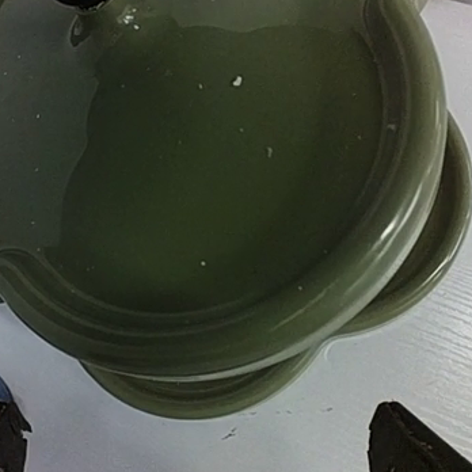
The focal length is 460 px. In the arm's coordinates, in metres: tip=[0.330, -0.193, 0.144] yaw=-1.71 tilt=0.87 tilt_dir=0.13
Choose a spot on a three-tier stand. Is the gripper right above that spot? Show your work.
Three-tier stand: pixel (410, 204)
Spot straight below the gripper: (284, 397)
Gap right in the image ≈ 0.048 m
Gap up in the image ≈ 0.046 m
Image right, in the arm's axes = (cos(yaw), sin(yaw)) = (cos(-1.71), sin(-1.71)) = (-0.139, -0.990)
Image up, in the arm's axes = (-sin(yaw), cos(yaw)) = (0.990, -0.139)
Move = gap right × image right + gap up × image up = 0.048 × (-0.139, -0.990) + 0.046 × (0.990, -0.139) = (0.039, -0.054) m
Goal = tip + move = (0.330, -0.193) + (0.039, -0.054) = (0.369, -0.247) m
Length of the move = √(0.039² + (-0.054)²) = 0.067 m
Lined up (within 0.02 m)? 0.067 ≥ 0.02, so no
